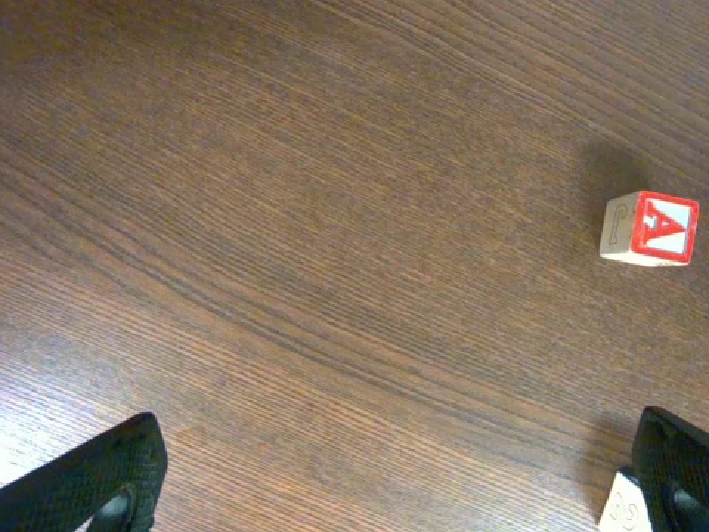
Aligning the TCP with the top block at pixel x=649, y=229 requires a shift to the right.
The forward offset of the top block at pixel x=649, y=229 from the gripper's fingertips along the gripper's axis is 13.3 cm.
